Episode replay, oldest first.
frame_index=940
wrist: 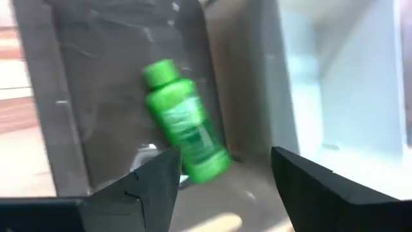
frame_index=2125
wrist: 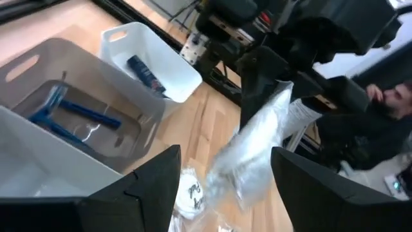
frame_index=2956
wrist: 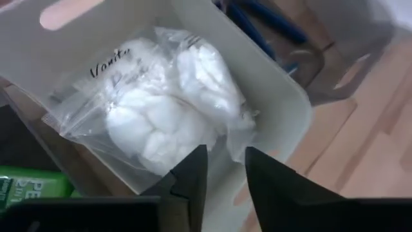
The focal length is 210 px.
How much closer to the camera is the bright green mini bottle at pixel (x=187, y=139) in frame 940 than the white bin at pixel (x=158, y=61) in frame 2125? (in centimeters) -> 35.0 cm
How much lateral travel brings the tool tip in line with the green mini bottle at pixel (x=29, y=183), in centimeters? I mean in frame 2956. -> left 13.8 cm
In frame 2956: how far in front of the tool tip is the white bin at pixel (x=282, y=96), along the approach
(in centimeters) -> approximately 6.8 cm
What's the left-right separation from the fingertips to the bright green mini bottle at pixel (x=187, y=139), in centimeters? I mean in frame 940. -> left 2.6 cm
